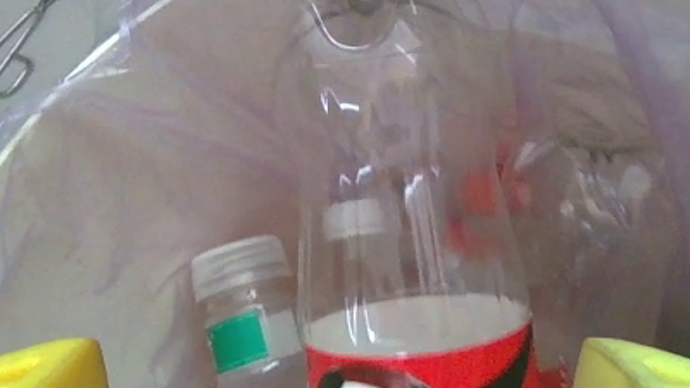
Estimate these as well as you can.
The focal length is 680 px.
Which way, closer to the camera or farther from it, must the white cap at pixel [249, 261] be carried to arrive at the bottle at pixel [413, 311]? closer
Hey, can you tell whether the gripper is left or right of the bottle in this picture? left
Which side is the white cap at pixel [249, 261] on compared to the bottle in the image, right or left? left
